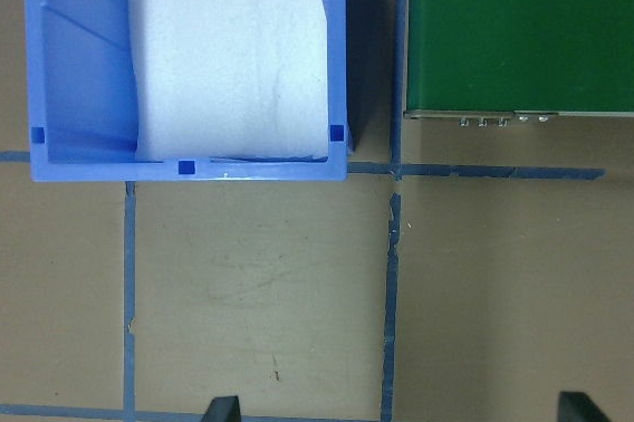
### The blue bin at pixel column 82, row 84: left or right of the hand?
Left

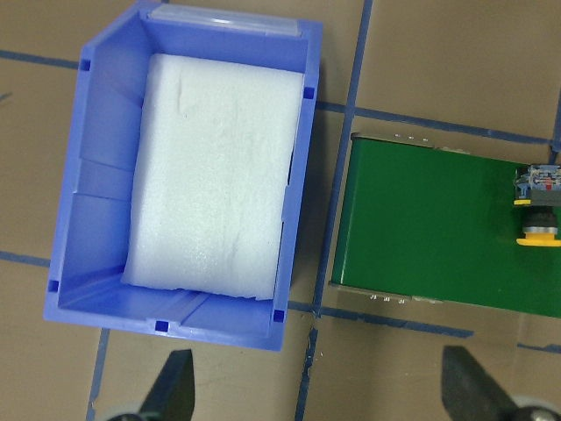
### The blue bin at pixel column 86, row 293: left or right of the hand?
Left

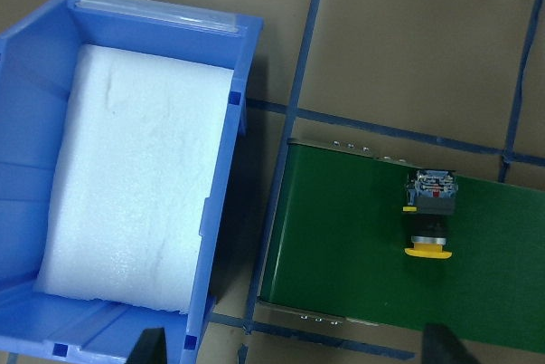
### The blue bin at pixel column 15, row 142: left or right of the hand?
Left

